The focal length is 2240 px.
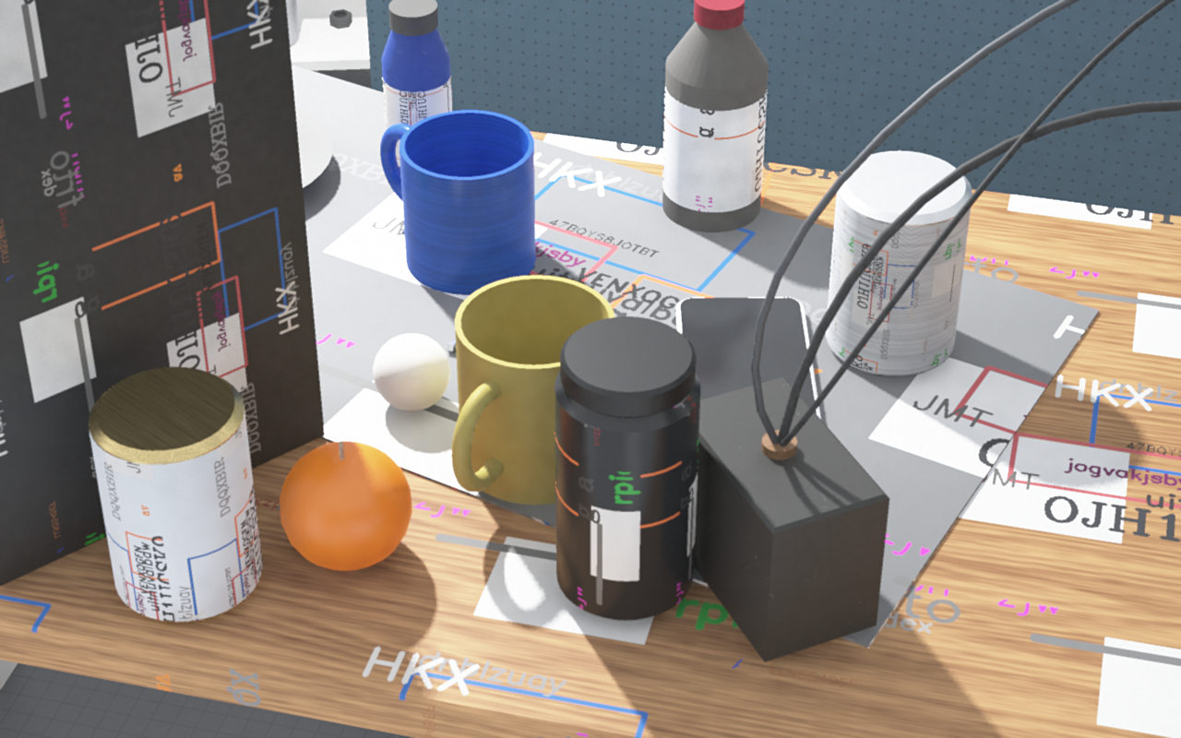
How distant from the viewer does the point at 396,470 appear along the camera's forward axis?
3.699ft

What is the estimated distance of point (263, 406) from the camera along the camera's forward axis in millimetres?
1188

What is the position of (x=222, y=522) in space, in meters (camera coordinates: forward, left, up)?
(1.081, 0.178, -0.074)

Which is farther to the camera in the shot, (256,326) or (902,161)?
(902,161)

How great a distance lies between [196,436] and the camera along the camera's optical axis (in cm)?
105.4

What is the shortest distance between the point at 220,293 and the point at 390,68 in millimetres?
302

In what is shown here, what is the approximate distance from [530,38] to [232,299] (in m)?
0.709

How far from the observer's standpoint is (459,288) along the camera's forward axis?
1.335m

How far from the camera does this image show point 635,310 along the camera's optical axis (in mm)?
1325

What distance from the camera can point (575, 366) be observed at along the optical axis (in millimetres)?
1039

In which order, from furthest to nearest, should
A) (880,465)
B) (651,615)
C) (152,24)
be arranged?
(880,465) → (651,615) → (152,24)

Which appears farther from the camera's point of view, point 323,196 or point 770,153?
point 770,153

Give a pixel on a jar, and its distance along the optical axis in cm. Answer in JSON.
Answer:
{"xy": [626, 467], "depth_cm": 104.4}

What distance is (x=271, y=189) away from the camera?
3.674ft

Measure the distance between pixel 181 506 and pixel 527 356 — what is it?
238mm

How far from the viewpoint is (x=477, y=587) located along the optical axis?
44.62 inches

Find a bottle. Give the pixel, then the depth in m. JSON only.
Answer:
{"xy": [714, 122], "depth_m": 1.345}

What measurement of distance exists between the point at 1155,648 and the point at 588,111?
2.787 ft

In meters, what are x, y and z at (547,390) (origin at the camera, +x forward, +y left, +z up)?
(1.137, 0.022, -0.011)
